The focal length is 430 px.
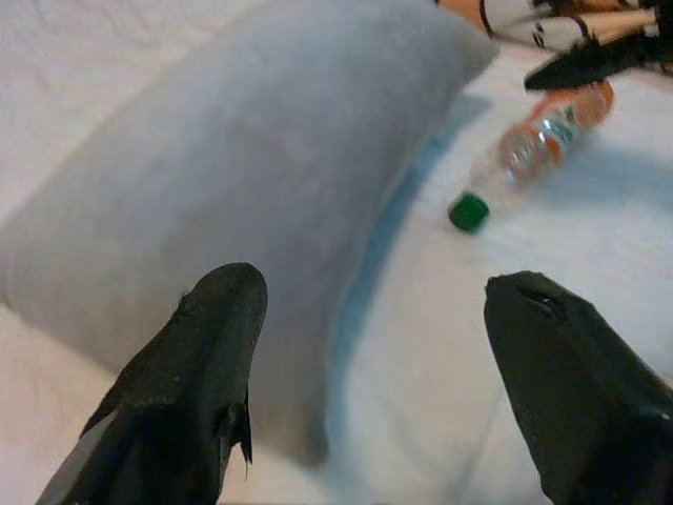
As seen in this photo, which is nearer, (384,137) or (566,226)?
(384,137)

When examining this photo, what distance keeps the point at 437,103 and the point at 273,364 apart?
24.1 cm

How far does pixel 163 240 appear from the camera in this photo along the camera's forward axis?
209 millimetres

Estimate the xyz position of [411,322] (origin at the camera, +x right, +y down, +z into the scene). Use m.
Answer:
(0.053, 0.048, 0.315)

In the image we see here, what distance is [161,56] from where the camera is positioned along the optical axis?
23.14 inches

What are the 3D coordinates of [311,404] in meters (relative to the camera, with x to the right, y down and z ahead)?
(-0.014, 0.073, 0.212)

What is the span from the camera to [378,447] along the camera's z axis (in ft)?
0.91

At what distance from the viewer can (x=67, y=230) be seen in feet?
0.75

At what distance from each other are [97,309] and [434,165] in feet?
0.99

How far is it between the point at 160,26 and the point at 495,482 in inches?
28.43

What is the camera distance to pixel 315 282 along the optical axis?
8.63 inches

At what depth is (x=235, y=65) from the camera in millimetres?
267

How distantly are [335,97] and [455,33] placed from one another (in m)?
0.17

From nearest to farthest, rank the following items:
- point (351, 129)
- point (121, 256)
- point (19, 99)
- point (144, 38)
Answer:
point (121, 256), point (351, 129), point (19, 99), point (144, 38)

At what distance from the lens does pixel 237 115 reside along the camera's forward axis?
24.1 cm

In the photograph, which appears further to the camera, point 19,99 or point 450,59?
point 19,99

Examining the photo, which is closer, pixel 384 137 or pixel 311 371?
pixel 311 371

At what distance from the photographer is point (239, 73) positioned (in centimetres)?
26.1

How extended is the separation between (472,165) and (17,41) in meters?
0.72

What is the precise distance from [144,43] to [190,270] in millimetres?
562

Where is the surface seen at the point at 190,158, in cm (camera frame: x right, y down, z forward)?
(-8.0, -5.3, 22.8)

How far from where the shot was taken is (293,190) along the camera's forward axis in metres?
0.23

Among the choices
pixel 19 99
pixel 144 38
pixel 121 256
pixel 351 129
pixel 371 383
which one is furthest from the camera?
pixel 144 38
